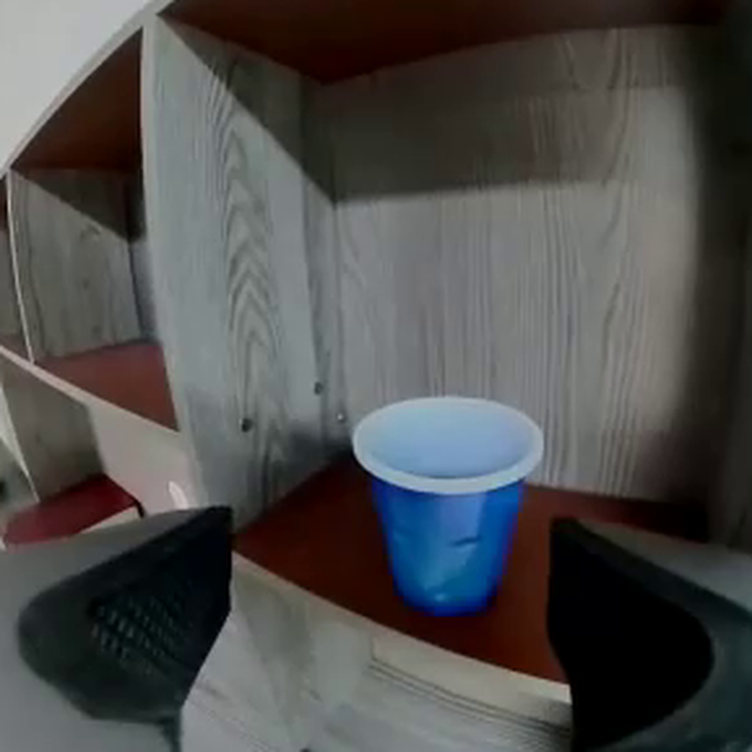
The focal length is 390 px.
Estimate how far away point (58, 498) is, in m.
0.559
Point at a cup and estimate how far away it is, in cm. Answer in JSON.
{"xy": [451, 498], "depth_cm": 12.2}
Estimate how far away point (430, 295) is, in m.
0.247
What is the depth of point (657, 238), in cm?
17.7
